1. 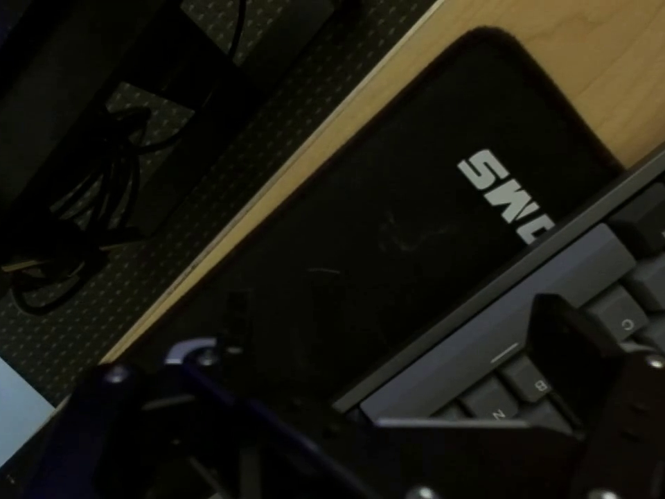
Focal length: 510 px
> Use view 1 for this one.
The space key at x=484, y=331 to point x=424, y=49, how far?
0.118m.
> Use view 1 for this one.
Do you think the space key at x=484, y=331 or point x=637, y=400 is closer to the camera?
Point x=637, y=400.
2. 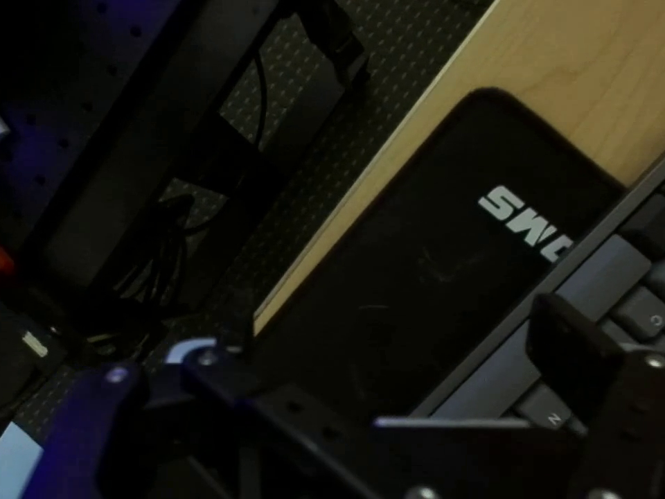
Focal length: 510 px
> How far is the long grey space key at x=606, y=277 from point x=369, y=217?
0.106m.
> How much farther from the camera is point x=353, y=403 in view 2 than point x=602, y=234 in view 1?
0.059m.
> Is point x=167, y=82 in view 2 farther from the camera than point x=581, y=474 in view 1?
Yes.
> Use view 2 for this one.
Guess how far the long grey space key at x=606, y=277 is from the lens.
0.222m.
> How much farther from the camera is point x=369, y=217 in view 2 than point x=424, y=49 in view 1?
0.043m.
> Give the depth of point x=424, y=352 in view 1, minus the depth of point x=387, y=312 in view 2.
-0.041m.
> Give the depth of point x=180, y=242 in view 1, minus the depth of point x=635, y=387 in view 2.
0.928m.
